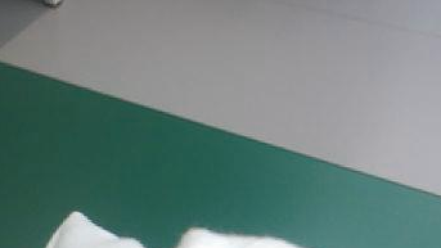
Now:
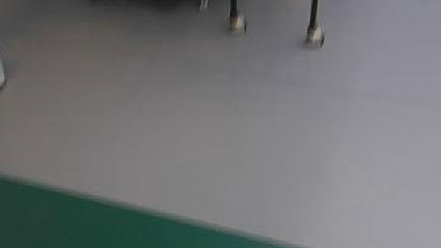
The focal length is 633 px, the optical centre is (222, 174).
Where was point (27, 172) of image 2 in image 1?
[79, 94]
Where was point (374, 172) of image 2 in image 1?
[428, 121]
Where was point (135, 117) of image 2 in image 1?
[188, 47]
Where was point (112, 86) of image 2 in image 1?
[167, 14]
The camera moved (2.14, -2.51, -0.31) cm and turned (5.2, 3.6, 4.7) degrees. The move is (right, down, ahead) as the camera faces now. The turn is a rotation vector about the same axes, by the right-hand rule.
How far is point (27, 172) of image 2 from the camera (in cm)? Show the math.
In image 1: (79, 94)
Lens distortion: small
Corrected for the turn = (79, 94) rotated by (-5.2, -3.6, -4.7) degrees = (34, 165)
Parallax in x = 34 - 27 = 7 px, too small to triangulate
Depth ≈ 210.4 cm
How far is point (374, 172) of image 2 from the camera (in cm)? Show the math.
In image 1: (428, 121)
Lens distortion: small
Corrected for the turn = (428, 121) rotated by (-5.2, -3.6, -4.7) degrees = (381, 164)
Parallax in y = 164 - 172 = -8 px, too small to triangulate
Depth ≈ 208.7 cm
